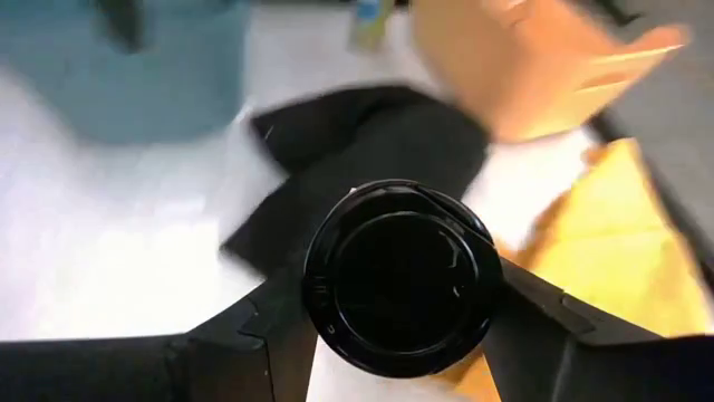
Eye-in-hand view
Tell me the distance from the viewpoint to the surface at (x=171, y=169). Use inches. Just the number.
12.4
Of the surface at (x=442, y=185) and the spice jar near (x=403, y=277), which sits deeper in the scene?
surface at (x=442, y=185)
How far do you reckon the spice jar near (x=403, y=277) is from the surface at (x=171, y=169) (inches)? Just the number.
11.6
Which is further into the scene, the surface at (x=652, y=103) or the surface at (x=175, y=331)?
surface at (x=652, y=103)
